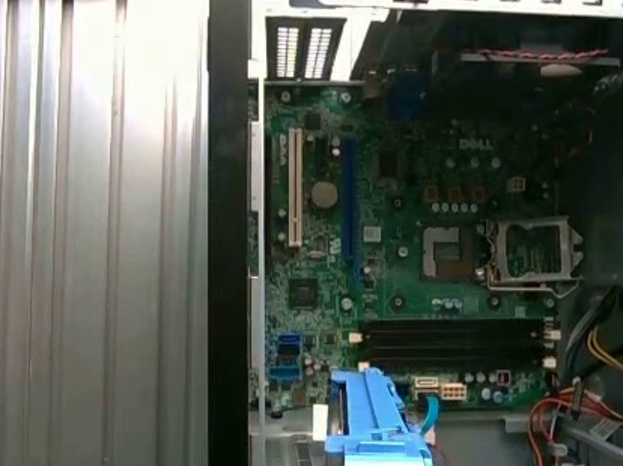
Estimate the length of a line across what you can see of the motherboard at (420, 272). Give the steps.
True size ≈ 21.2 cm
Edge pixels: (420, 116), (421, 395)
Apparent size = √((421 − 420)² + (395 − 116)²) = 279 px
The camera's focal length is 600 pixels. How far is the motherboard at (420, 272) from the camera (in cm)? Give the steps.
Depth = focal length × true size ÷ apparent size = 600 × 21.2 ÷ 279 = 45.6 cm
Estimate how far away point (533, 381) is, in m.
0.46
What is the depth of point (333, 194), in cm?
44.2
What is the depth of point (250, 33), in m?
0.29
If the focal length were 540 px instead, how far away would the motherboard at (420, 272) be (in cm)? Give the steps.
Depth = focal length × true size ÷ apparent size = 540 × 21.2 ÷ 279 = 41.0 cm
